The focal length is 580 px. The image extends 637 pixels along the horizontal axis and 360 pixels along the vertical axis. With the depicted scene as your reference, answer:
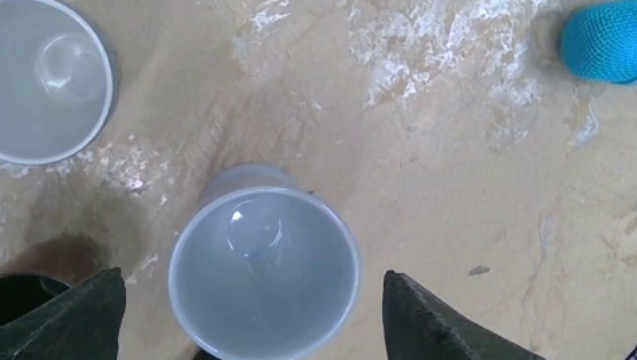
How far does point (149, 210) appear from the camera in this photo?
333 millimetres

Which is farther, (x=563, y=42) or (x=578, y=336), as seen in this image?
(x=578, y=336)

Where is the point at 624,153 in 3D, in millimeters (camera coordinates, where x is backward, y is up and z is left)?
(-383, 17, -197)

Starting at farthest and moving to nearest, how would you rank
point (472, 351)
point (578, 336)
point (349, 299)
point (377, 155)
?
point (578, 336)
point (377, 155)
point (349, 299)
point (472, 351)

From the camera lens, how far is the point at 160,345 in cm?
35.4

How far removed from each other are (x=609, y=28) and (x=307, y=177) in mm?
182

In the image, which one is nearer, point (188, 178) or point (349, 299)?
point (349, 299)

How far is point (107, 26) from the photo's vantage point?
1.001 feet

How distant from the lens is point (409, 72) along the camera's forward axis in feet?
1.125

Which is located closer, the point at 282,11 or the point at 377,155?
the point at 282,11

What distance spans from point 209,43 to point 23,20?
0.097 metres

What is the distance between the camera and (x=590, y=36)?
1.057 feet

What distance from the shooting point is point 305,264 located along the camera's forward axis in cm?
29.7

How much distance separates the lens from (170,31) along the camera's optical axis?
0.312 meters

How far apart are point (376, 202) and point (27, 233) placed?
20.7cm

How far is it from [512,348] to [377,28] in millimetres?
263

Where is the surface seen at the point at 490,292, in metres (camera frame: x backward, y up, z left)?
(-0.389, -0.075, -0.113)

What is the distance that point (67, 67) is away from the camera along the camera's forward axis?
0.305 metres

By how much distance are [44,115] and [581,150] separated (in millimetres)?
317

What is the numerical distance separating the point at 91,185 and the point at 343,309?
0.163 meters

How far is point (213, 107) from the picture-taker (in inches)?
12.83

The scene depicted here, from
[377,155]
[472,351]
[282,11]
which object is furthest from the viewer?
[377,155]

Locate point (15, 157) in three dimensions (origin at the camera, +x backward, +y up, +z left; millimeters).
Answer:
(-229, 9, 125)
